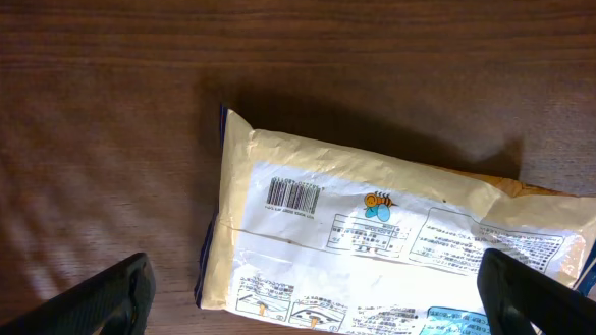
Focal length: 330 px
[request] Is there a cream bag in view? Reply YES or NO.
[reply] YES.
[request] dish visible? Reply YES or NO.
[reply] NO.
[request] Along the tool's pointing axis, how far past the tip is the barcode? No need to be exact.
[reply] ~7 centimetres.
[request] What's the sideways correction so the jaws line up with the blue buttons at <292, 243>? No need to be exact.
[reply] I'd need a view that shows the blue buttons, and this one doesn't.
